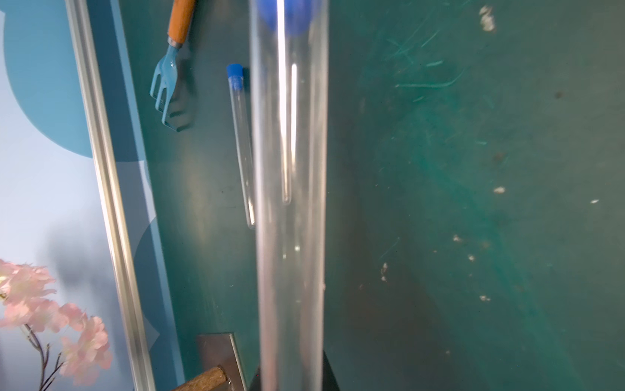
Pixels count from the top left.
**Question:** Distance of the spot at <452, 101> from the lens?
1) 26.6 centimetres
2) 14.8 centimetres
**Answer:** 2) 14.8 centimetres

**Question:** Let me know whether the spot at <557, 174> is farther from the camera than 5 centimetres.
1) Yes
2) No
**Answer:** 1) Yes

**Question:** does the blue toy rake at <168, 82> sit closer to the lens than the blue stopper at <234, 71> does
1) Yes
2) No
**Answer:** 2) No

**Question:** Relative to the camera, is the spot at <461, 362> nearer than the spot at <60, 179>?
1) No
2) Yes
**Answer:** 2) Yes

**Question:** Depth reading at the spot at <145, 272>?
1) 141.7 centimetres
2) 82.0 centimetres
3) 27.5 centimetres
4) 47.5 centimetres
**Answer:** 4) 47.5 centimetres

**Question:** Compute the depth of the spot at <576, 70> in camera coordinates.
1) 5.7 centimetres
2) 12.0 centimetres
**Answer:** 2) 12.0 centimetres

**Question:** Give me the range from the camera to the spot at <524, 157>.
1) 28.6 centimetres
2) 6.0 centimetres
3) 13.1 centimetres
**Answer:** 3) 13.1 centimetres

